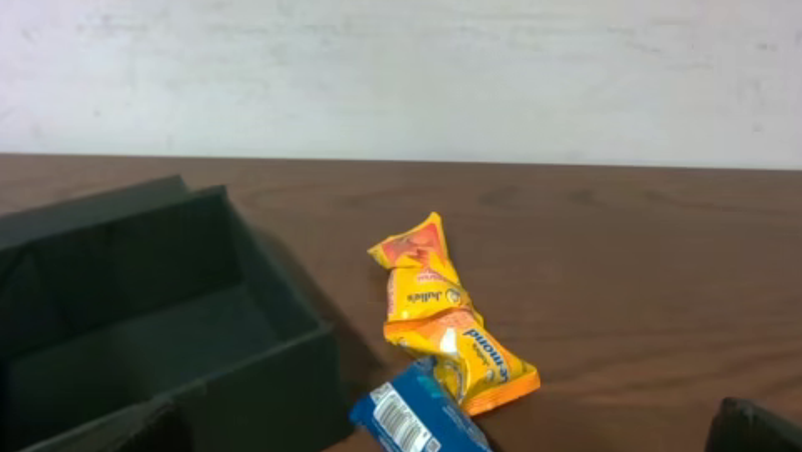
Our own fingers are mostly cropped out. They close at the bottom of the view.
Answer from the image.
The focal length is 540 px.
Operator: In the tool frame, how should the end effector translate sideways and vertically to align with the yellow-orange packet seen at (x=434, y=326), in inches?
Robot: Left 0.2 in, down 4.2 in.
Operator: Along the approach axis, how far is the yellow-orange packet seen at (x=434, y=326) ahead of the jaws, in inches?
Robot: Approx. 7.9 in.
